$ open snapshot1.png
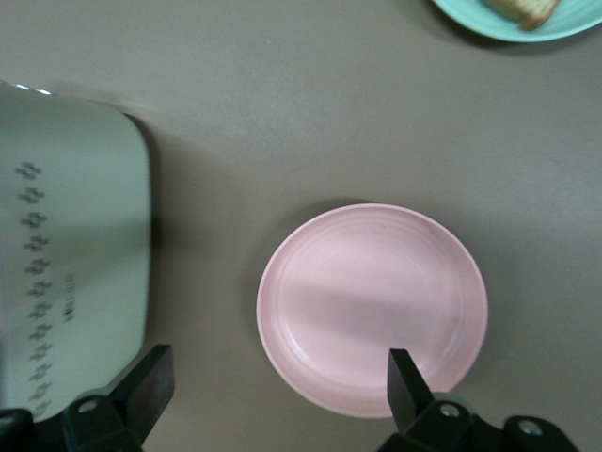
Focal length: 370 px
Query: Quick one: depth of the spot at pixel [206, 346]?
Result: The camera is 0.36m from the spot at pixel [206, 346].
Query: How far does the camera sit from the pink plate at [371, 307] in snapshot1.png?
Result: About 0.34m from the camera.
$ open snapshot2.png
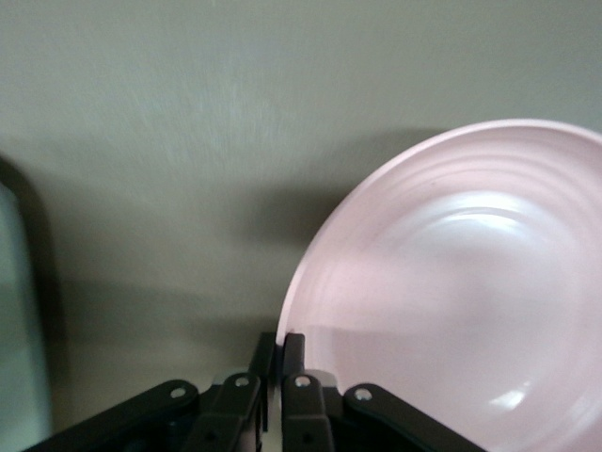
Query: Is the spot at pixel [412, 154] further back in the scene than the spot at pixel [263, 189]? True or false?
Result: false
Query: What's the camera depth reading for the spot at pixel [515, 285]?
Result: Roughly 0.18m.
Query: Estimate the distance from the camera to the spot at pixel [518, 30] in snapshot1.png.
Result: Roughly 0.28m.
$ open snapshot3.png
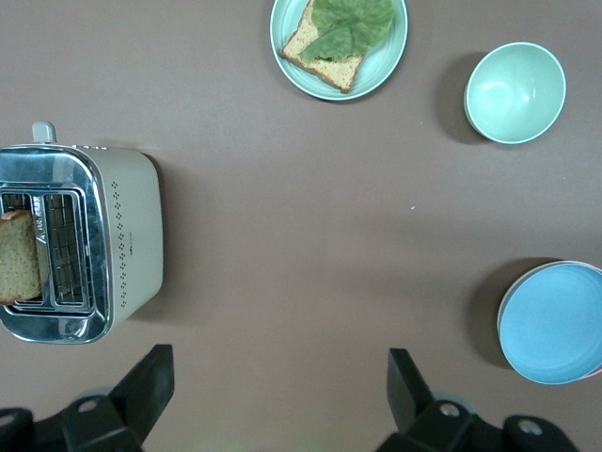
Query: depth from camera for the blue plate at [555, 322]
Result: 0.59m.
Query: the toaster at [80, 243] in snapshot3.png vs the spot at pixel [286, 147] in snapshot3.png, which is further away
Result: The spot at pixel [286, 147] in snapshot3.png is further.
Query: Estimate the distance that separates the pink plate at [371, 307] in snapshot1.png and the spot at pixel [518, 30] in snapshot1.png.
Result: ~0.25m
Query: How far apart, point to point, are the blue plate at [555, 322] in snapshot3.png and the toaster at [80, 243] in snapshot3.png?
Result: I get 0.71m.
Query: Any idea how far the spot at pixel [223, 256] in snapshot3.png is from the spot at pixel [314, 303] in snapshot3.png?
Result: Around 0.17m.
